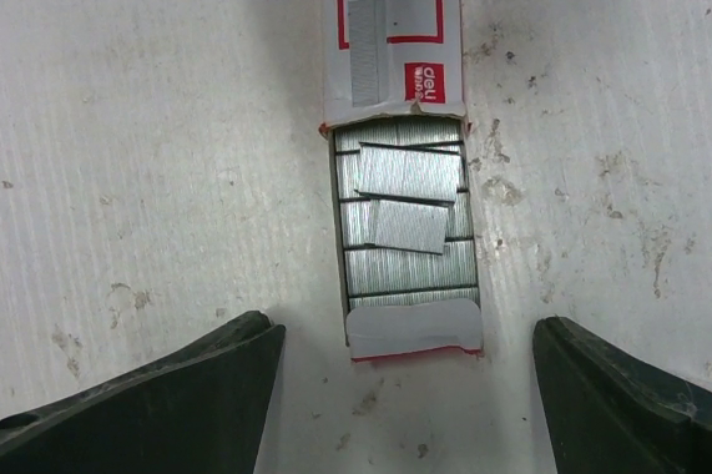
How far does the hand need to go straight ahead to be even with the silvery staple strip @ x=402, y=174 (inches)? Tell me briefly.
Close to 1.2 inches.
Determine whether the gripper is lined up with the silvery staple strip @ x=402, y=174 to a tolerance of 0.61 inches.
no
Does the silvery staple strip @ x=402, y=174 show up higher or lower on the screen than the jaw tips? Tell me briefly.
In the photo, the silvery staple strip @ x=402, y=174 appears higher than the jaw tips.
